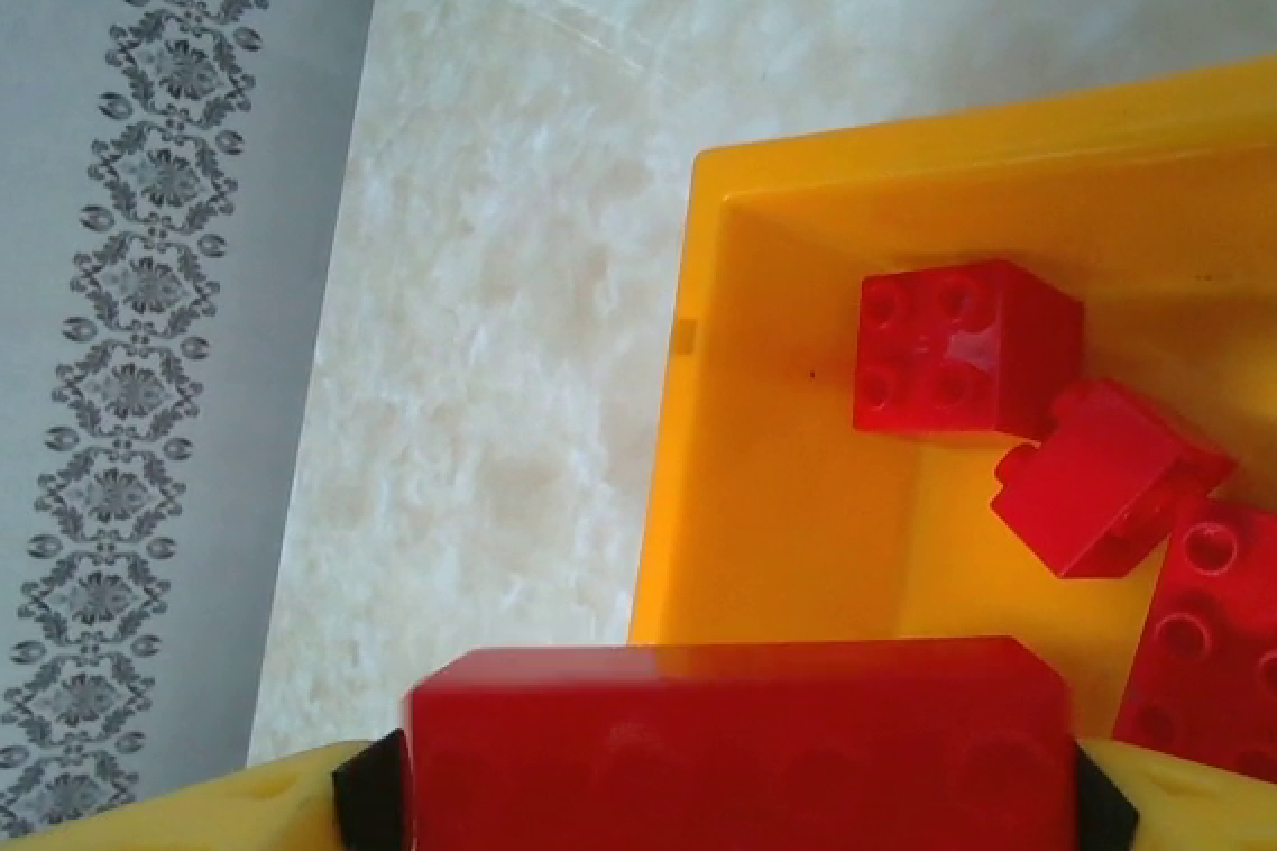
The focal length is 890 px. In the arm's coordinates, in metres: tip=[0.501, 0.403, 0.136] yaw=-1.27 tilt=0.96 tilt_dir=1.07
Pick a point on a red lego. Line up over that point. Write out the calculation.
Red lego: at (741, 802)
Going straight down, the gripper lands at: (724, 785)
Gap right in the image ≈ 0.011 m
Gap up in the image ≈ 0.001 m
Image right, in the arm's axes = (cos(yaw), sin(yaw)) = (cos(-1.27), sin(-1.27)) = (0.296, -0.955)
Image up, in the arm's axes = (-sin(yaw), cos(yaw)) = (0.955, 0.296)
Move = gap right × image right + gap up × image up = 0.011 × (0.296, -0.955) + 0.001 × (0.955, 0.296) = (0.004, -0.010) m
New position = tip + move = (0.501, 0.403) + (0.004, -0.010) = (0.505, 0.393) m
Distance to move = √(0.004² + (-0.010)²) = 0.011 m
Already lined up (within 0.02 m)? 0.011 < 0.02, so yes
